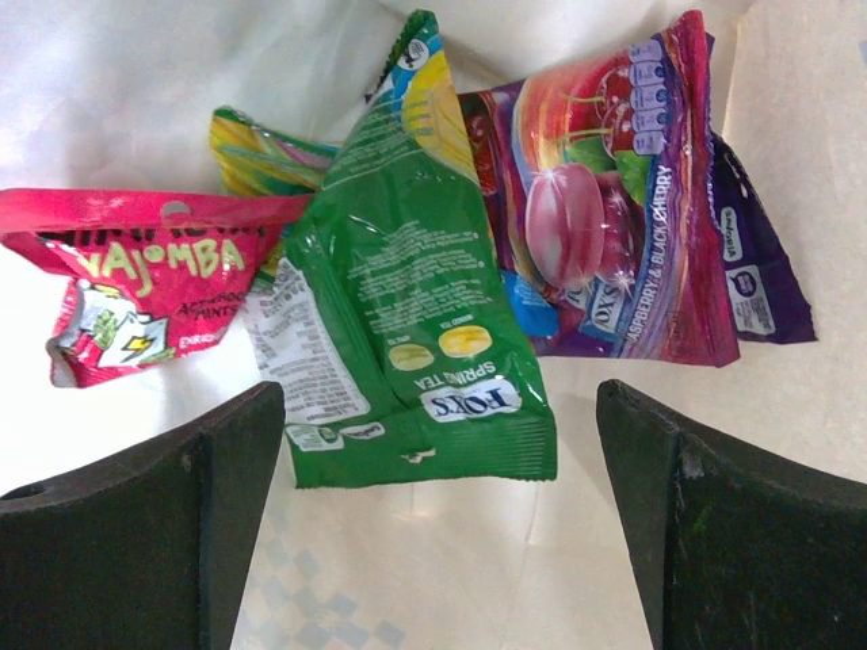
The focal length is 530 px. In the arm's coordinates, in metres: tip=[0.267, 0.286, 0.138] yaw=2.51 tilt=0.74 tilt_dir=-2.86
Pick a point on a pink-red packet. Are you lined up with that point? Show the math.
Pink-red packet: at (160, 264)
Going straight down, the gripper lands at: (354, 324)
Offset right in the picture ≈ -0.062 m
Offset up in the picture ≈ 0.026 m
Picture right, in the arm's axes = (cos(yaw), sin(yaw)) = (cos(2.51), sin(2.51)) = (-0.807, 0.590)
Picture up, in the arm's axes = (-sin(yaw), cos(yaw)) = (-0.590, -0.807)
Move = offset right × picture right + offset up × picture up = -0.062 × (-0.807, 0.590) + 0.026 × (-0.590, -0.807) = (0.035, -0.058) m
Goal = tip + move = (0.267, 0.286) + (0.035, -0.058) = (0.302, 0.228) m
Length of the move = √(0.035² + (-0.058)²) = 0.068 m
Lined up (within 0.02 m)? 0.068 ≥ 0.02, so no
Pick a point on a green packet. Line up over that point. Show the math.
Green packet: at (386, 332)
Going straight down, the gripper lands at: (354, 324)
Offset right in the picture ≈ 0.009 m
Offset up in the picture ≈ -0.002 m
Picture right, in the arm's axes = (cos(yaw), sin(yaw)) = (cos(2.51), sin(2.51)) = (-0.807, 0.590)
Picture up, in the arm's axes = (-sin(yaw), cos(yaw)) = (-0.590, -0.807)
Move = offset right × picture right + offset up × picture up = 0.009 × (-0.807, 0.590) + (-0.002) × (-0.590, -0.807) = (-0.006, 0.007) m
Goal = tip + move = (0.267, 0.286) + (-0.006, 0.007) = (0.261, 0.293) m
Length of the move = √((-0.006)² + 0.007²) = 0.009 m
Already lined up (within 0.02 m)? 0.009 < 0.02, so yes
